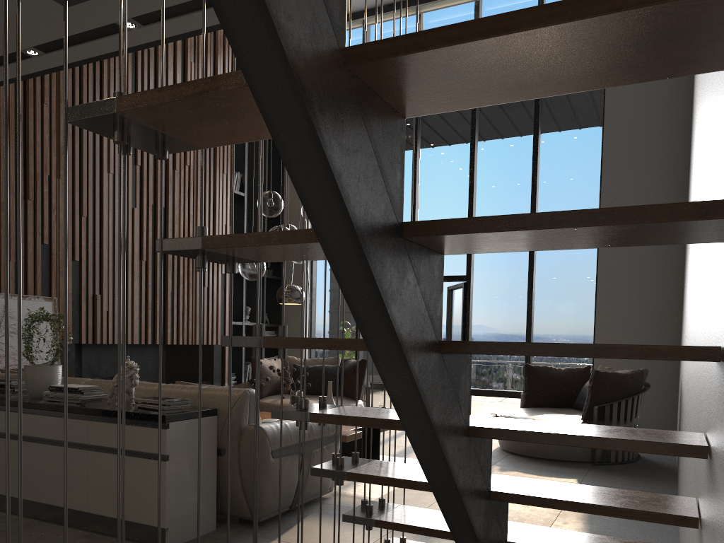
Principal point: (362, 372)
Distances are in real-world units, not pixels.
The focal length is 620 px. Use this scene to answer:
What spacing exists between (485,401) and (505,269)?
1.86 meters

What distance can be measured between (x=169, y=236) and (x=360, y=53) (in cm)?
689

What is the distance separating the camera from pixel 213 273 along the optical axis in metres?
8.11

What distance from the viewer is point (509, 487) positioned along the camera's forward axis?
74.6 inches

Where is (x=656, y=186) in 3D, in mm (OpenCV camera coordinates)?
(3518, -2222, 7394)

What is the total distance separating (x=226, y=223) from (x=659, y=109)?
5.55 m

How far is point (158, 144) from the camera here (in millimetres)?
1330

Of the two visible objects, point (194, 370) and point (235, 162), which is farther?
point (235, 162)

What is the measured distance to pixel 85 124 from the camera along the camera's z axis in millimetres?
1233

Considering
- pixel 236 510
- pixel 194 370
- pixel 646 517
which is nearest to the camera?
pixel 646 517

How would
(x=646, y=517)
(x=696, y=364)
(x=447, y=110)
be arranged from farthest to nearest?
1. (x=696, y=364)
2. (x=646, y=517)
3. (x=447, y=110)

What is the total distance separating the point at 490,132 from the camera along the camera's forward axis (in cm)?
853

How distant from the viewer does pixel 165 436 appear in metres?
3.17

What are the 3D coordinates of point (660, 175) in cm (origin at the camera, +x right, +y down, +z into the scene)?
(356, -234, 737)

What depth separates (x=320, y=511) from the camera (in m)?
2.03

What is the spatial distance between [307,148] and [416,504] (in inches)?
140

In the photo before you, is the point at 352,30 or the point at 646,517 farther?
the point at 352,30

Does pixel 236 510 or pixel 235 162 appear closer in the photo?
pixel 236 510

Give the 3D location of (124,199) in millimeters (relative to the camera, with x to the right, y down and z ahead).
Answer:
(-505, -369, 1318)

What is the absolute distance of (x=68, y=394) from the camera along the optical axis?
11.8 ft

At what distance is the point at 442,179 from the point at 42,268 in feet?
17.8

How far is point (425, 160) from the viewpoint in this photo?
896 cm

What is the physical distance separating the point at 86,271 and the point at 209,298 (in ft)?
6.17
